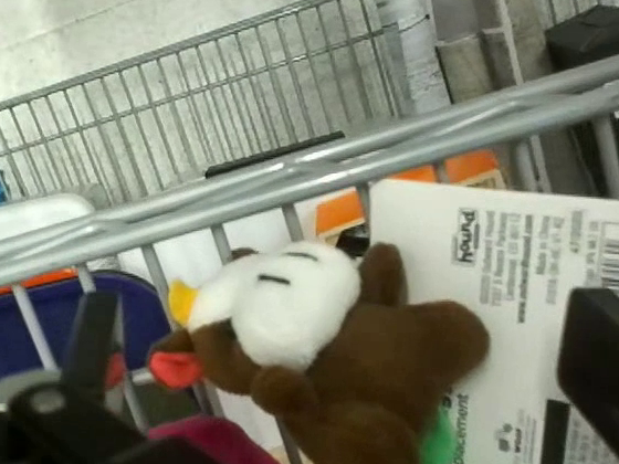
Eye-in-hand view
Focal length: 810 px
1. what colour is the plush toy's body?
the plush toy's body is brown.
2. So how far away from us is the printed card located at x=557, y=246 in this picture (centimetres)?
19.6 centimeters
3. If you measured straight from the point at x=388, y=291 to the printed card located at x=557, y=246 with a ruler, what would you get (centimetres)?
4.1 centimeters
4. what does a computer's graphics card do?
it handles the work of drawing images and video for the screen.
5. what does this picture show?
it shows a plush animal toy attached to a printed card, up against the metal bars of a wire cart or basket, with dark gripper parts at the edges.
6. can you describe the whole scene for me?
a soft toy with a pale face and a yellow bit on its head is in front of a printed white card with a barcode. metal wire bars run across the view, with some orange, white and dark blue items behind them. dark gripper parts show at the sides, and a pale grey floor is visible at the top.
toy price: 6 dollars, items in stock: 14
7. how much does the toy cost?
the toy costs 6 dollars.
